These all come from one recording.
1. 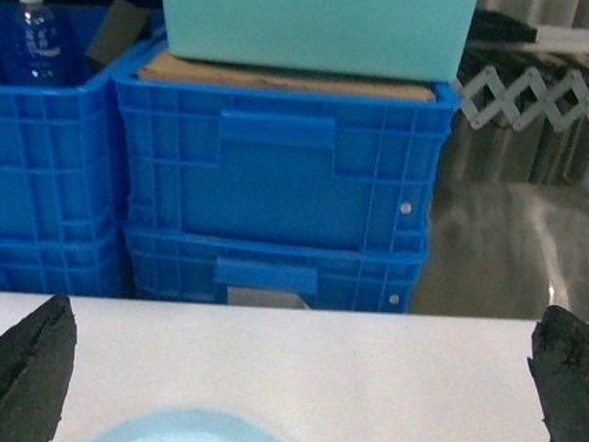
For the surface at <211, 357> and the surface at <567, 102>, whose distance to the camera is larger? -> the surface at <567, 102>
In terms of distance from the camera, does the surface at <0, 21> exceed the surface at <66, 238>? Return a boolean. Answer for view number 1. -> true
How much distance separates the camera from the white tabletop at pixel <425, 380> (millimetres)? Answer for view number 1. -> 485 mm
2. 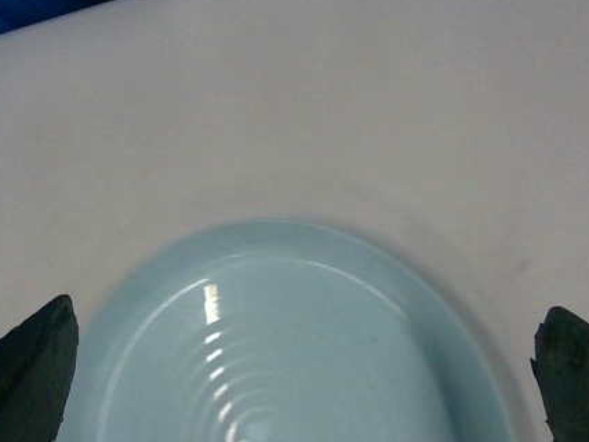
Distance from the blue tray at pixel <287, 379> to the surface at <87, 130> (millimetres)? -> 177 mm
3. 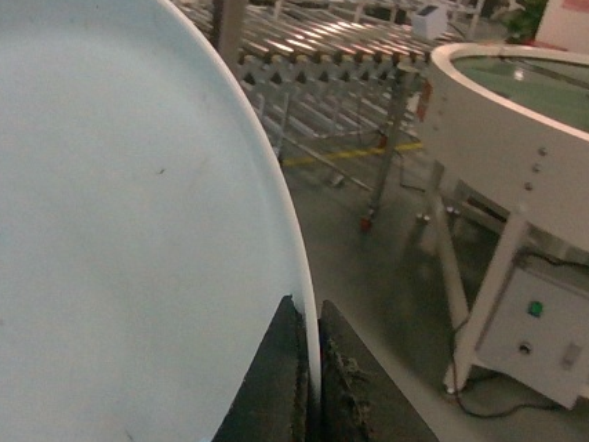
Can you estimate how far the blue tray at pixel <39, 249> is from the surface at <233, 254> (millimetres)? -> 55 mm
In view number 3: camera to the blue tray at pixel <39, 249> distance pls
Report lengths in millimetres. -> 128 mm
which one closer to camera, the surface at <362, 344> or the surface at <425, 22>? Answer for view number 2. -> the surface at <362, 344>
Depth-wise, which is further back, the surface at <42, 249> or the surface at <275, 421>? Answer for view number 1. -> the surface at <42, 249>
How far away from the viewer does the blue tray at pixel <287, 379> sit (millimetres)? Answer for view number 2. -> 237 mm
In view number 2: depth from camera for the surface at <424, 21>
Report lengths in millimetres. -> 272 mm
